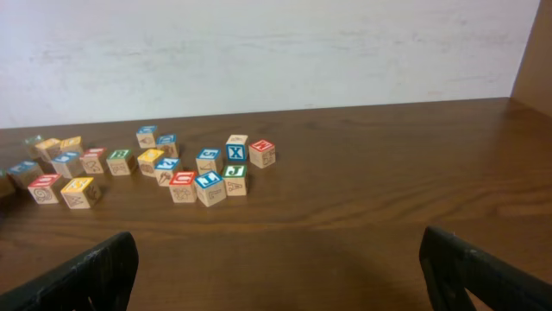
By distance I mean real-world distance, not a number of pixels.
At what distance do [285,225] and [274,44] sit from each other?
1.221 feet

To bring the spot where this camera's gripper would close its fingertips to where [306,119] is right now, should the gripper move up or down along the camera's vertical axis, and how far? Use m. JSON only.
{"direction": "up", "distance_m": 0.105}

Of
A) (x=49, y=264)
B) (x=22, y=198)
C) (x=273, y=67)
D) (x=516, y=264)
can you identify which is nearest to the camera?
(x=516, y=264)

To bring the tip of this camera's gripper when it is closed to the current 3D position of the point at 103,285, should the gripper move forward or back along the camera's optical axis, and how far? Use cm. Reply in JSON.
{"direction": "back", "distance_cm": 2.0}

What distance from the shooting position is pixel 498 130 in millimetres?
486

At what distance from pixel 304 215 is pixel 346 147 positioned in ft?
0.578

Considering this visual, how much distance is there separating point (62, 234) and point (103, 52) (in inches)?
14.52

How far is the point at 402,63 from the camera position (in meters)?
0.575

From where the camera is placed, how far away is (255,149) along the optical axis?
1.392 ft

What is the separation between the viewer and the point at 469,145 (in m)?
0.449

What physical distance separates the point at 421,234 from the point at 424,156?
0.169 m

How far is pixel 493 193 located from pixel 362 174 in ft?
0.525

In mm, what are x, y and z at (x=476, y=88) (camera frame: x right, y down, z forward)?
(446, -144, 609)

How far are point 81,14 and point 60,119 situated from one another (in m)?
0.241

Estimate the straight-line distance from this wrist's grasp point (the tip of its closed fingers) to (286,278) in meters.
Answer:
0.194

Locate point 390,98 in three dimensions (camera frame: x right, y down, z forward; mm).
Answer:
(257, -124, 614)

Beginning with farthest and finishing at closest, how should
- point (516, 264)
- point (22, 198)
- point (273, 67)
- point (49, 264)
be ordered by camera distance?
point (273, 67)
point (22, 198)
point (49, 264)
point (516, 264)

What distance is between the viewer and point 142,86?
583 millimetres

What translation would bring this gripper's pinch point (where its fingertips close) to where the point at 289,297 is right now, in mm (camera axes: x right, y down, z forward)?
(15, 95, 158)

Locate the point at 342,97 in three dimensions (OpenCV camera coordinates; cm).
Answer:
(15.1, -12.4, 61.0)

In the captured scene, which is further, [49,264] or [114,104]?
[114,104]

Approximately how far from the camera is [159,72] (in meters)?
0.568

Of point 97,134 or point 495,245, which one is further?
point 97,134

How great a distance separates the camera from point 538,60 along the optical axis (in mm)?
544

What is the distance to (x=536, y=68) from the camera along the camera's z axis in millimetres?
547

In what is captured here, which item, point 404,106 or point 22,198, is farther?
point 404,106

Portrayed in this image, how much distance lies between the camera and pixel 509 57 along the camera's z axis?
1.895ft
